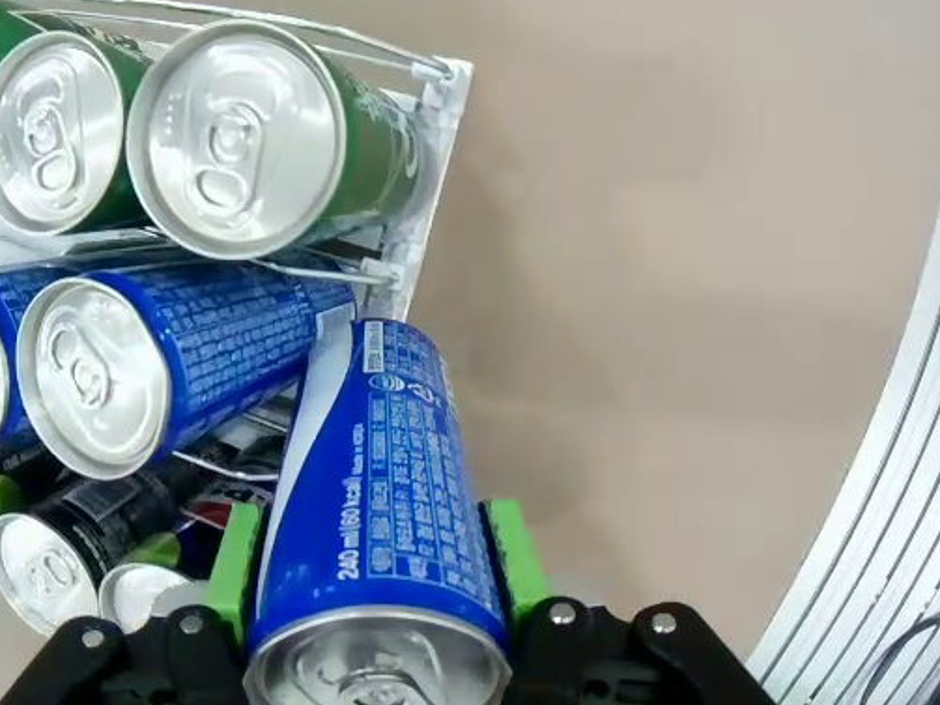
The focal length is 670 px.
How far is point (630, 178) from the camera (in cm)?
25.4
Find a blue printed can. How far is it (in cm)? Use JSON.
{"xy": [378, 638], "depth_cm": 10.0}
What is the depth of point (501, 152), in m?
0.264
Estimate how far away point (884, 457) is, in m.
0.364
